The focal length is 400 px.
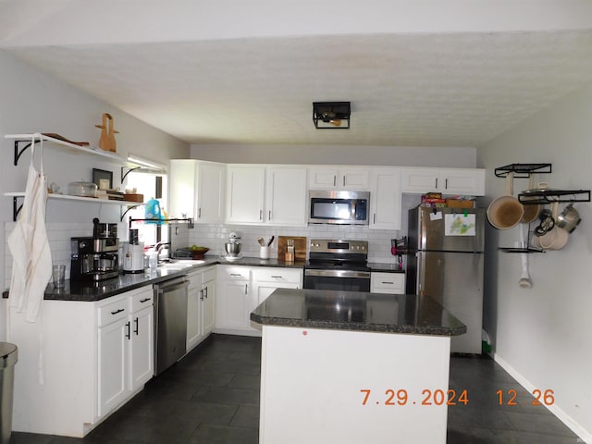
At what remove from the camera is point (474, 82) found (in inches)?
110

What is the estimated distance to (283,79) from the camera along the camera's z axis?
9.29 feet

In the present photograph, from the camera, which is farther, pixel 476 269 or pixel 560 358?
pixel 476 269

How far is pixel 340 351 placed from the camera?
211 cm

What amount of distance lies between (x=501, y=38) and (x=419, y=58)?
45 centimetres

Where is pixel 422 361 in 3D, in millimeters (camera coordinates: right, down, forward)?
(651, 717, 2057)

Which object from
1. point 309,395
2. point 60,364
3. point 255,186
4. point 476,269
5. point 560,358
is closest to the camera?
point 309,395

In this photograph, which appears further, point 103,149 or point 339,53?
point 103,149

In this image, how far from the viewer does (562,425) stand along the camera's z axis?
2.85m

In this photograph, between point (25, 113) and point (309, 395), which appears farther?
point (25, 113)

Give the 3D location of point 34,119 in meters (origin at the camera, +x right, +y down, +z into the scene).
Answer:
(-1.82, -0.71, 2.78)

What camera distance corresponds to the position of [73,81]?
9.96ft

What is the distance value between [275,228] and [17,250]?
3.27m

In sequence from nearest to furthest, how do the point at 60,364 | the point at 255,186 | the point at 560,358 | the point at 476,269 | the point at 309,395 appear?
the point at 309,395, the point at 60,364, the point at 560,358, the point at 476,269, the point at 255,186

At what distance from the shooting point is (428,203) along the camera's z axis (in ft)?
14.5

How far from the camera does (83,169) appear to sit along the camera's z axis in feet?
10.7

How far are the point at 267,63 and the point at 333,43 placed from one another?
51cm

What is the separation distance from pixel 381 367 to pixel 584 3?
2.09 metres

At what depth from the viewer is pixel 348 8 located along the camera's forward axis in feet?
6.89

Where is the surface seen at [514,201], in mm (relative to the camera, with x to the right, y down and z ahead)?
(1858, -177, 3389)

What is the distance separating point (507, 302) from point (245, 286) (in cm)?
280

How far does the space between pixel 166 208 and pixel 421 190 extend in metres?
3.08

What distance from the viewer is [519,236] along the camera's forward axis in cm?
366
